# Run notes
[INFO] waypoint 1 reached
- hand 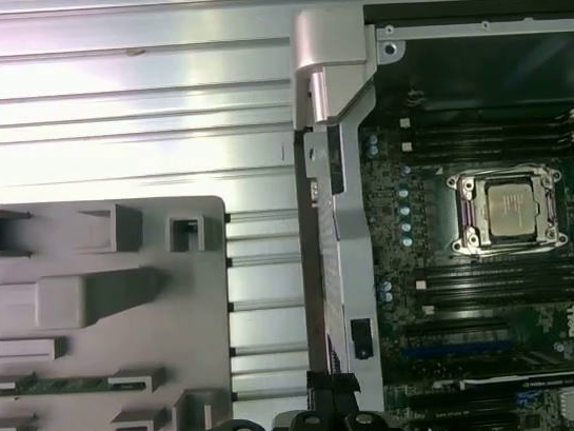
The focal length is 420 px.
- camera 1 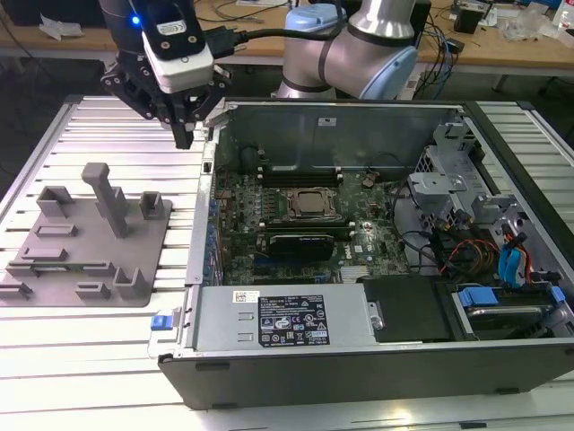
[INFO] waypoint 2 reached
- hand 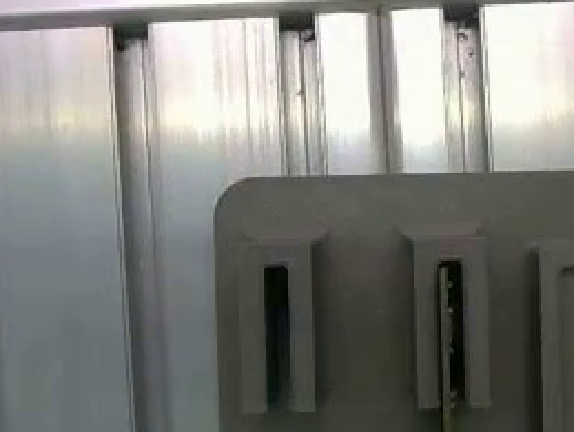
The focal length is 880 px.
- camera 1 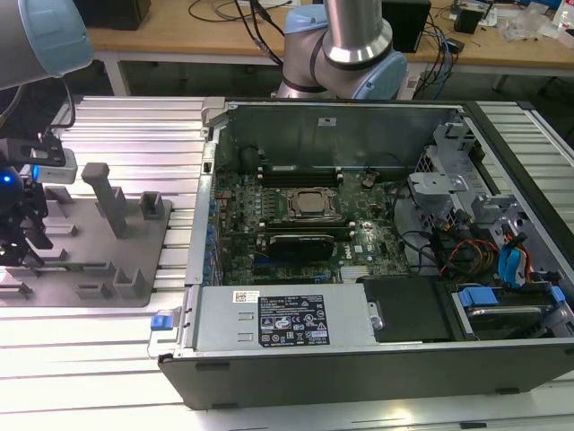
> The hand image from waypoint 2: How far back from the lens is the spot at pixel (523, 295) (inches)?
About 7.8 inches
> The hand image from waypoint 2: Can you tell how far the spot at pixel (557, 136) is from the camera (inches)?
About 8.1 inches
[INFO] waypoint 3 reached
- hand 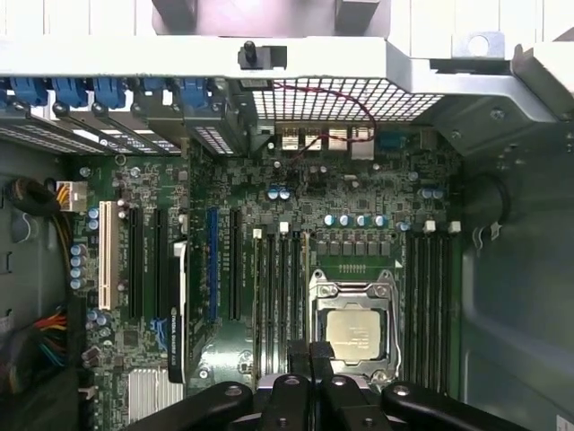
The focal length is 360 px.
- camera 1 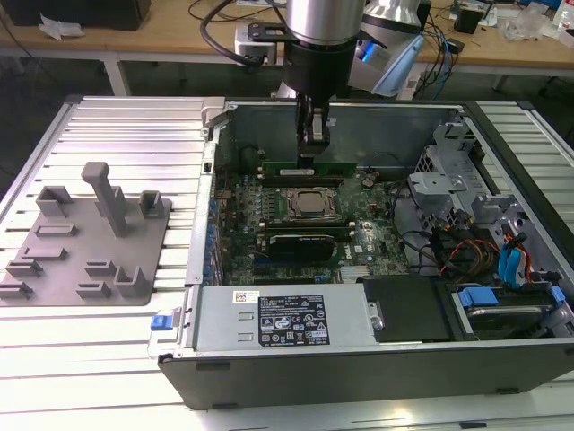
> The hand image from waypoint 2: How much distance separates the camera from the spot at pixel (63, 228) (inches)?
About 8.6 inches
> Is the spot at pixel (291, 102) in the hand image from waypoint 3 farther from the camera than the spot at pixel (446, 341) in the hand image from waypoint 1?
No
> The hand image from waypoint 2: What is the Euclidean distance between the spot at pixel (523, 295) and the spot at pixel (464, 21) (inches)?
About 2.7 inches
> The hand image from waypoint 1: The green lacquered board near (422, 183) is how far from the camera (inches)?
About 14.0 inches
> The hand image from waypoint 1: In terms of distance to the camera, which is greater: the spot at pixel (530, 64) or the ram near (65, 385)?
The ram near (65, 385)
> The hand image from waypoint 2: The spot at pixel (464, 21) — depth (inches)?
About 8.4 inches
